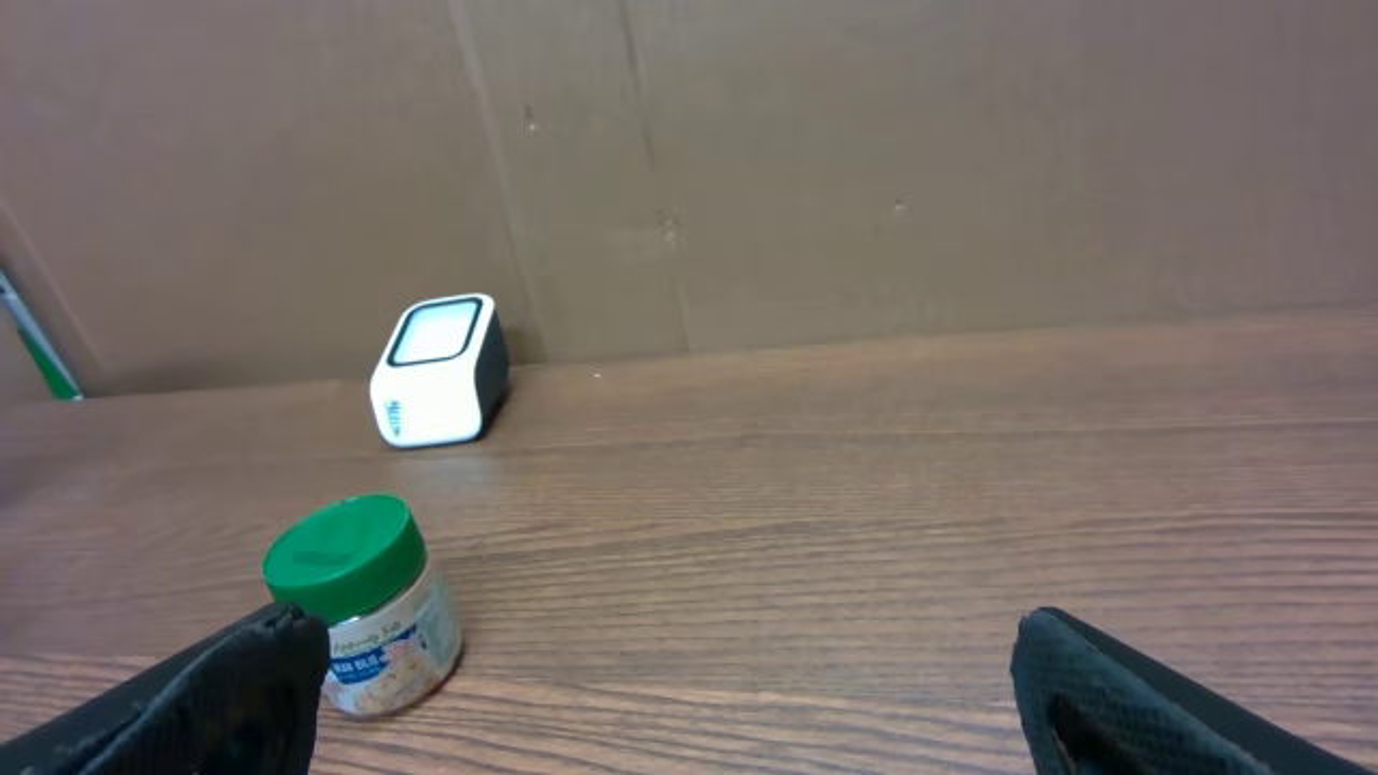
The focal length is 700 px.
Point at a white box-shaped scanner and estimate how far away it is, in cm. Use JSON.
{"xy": [438, 386], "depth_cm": 54.9}
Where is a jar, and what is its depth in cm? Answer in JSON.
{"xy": [347, 562], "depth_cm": 29.9}
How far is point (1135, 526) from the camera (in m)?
0.35
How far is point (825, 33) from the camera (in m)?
0.52
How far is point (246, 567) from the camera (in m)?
0.46
